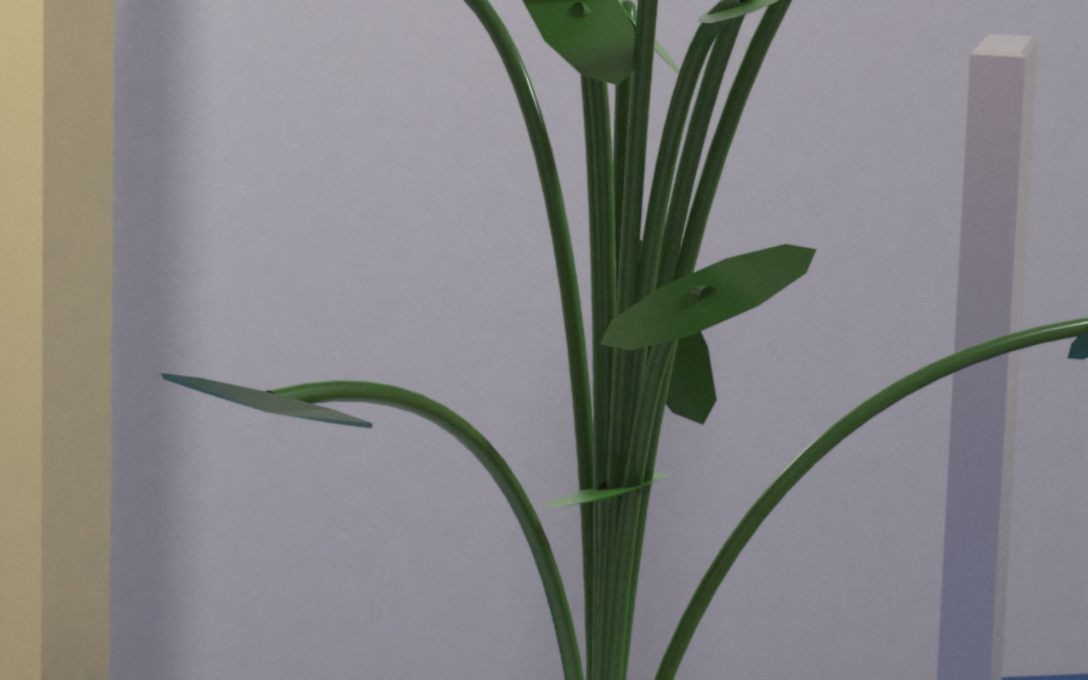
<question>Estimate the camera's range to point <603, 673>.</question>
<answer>73 centimeters</answer>
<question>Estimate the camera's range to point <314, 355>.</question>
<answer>377 centimeters</answer>
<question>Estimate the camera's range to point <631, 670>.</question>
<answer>393 centimeters</answer>
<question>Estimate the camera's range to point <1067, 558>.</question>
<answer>403 centimeters</answer>
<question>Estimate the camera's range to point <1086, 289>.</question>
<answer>397 centimeters</answer>
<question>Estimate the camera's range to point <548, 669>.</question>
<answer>390 centimeters</answer>
